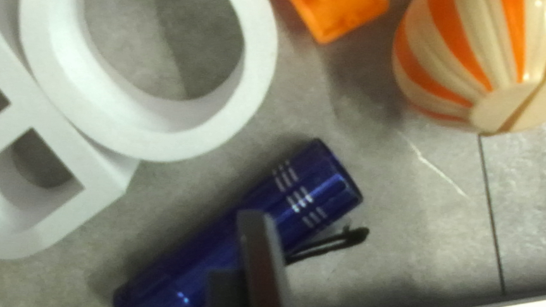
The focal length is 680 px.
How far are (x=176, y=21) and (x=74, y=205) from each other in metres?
0.065

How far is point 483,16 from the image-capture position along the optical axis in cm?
16.6

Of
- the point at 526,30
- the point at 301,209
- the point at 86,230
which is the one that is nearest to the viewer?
the point at 526,30

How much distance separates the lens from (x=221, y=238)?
0.208m

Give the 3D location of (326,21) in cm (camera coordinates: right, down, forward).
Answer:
(1.5, -3.6, 19.7)

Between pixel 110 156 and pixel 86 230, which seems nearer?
pixel 110 156

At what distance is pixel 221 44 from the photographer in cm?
21.3

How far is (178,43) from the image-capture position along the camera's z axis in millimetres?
212

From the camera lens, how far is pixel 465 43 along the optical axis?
170 millimetres

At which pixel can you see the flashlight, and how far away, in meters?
[173, 281], 0.210 meters

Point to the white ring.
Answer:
(52, 67)

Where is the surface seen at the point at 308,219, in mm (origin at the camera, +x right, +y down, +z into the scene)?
(11, 20, 207)

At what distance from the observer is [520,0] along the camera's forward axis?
0.165 m

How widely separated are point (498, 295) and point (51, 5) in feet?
0.569

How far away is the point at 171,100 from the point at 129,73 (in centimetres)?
1.5

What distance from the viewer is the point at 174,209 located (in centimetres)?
22.8

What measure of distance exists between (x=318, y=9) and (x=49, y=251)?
0.121 meters

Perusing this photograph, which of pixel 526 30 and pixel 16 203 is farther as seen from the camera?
pixel 16 203

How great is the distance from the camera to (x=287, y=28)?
21.2 cm
